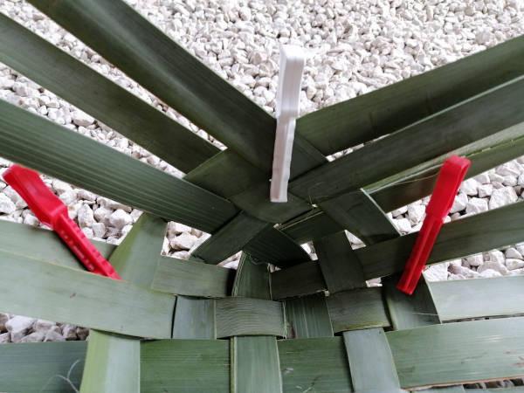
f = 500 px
the white clothespin located at 286,117 camera depth: 23.2 cm
camera depth of the red clothespin located at 433,220: 27.3 cm
the red clothespin located at 433,220 ↔ the point at 488,234 distance: 3.3 cm
lens-to-point at 12,115 distance: 22.4 cm
the white clothespin located at 286,117–the point at 181,195 distance: 7.3 cm
the point at 325,191 z distance from camera: 26.8 cm
distance from the point at 12,115 to the point at 325,191: 15.5 cm
